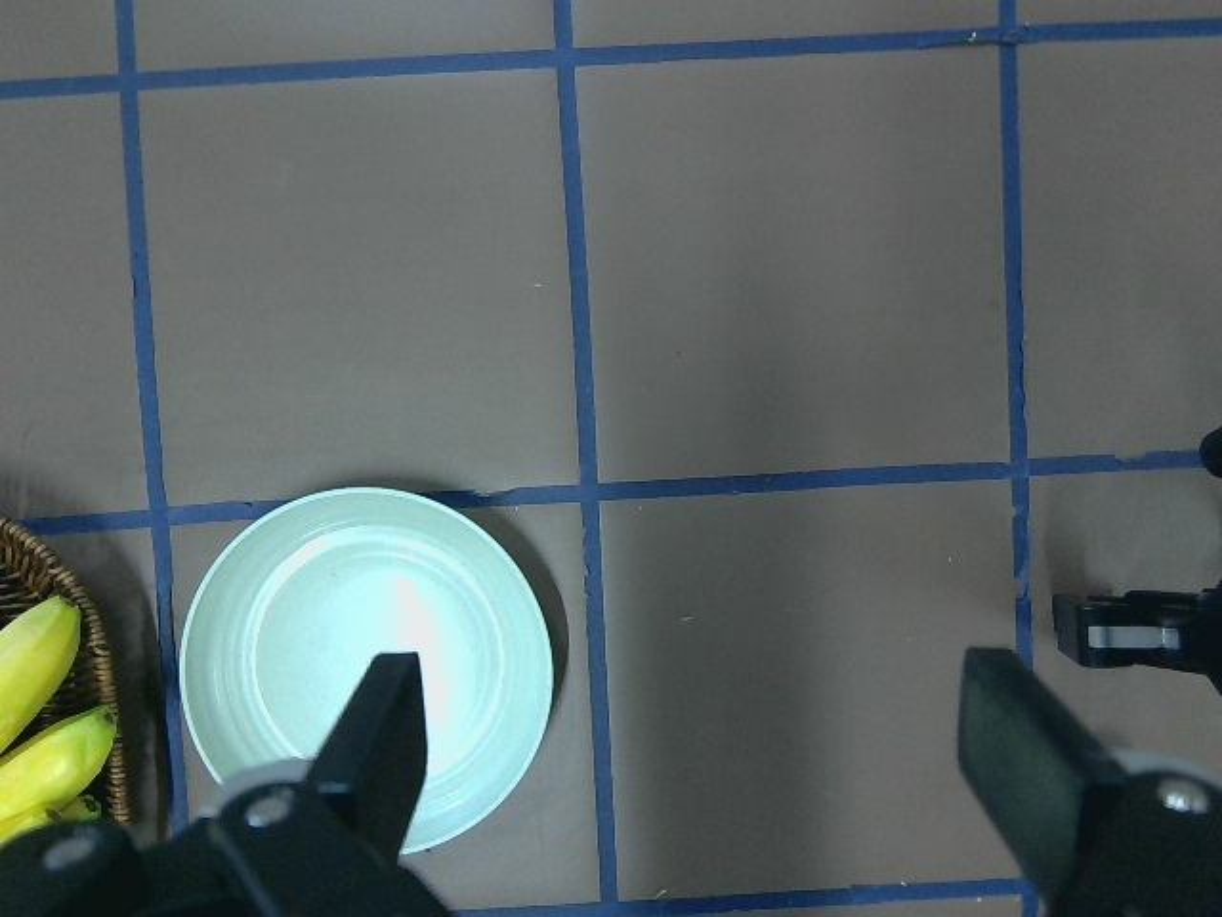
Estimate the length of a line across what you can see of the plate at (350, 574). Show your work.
True size ~ 19.7 cm
Edges: (198, 593), (544, 724)
Size in the image = sqrt((544 - 198)**2 + (724 - 593)**2) = 370 px
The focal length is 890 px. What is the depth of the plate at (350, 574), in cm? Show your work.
Depth = focal length * true size / size in the image = 890 * 19.7 / 370 = 47.4 cm
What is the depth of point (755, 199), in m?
0.490
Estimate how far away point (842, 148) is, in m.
0.489
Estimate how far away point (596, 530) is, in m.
0.496
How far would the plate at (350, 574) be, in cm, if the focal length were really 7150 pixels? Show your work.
Depth = focal length * true size / size in the image = 7150 * 19.7 / 370 = 380.7 cm
